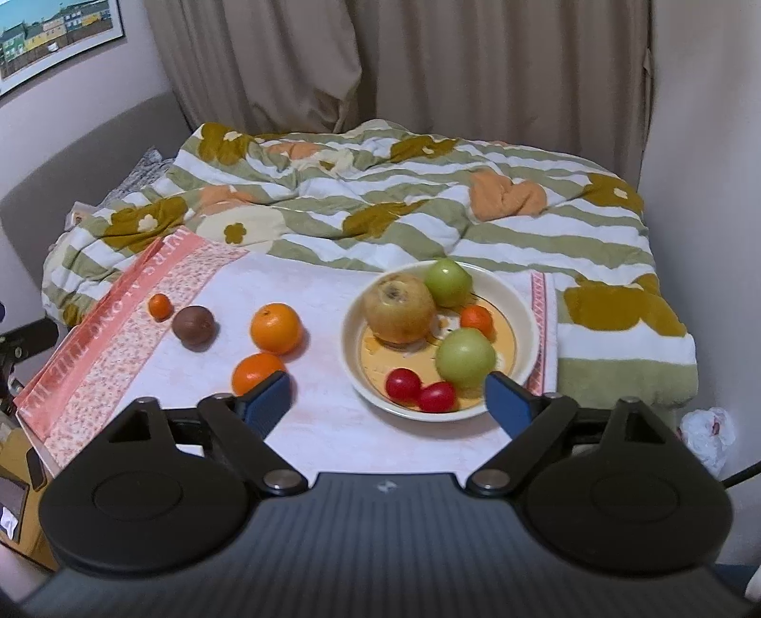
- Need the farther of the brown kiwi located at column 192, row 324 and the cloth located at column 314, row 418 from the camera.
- The brown kiwi is further.
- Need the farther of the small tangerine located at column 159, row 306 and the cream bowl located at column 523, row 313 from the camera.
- The small tangerine is further.
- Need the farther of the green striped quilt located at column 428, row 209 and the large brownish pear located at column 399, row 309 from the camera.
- The green striped quilt is further.
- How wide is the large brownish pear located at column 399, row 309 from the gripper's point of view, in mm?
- It measures about 70 mm.
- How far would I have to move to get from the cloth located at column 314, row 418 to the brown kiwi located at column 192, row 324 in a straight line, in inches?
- ~7.7 in
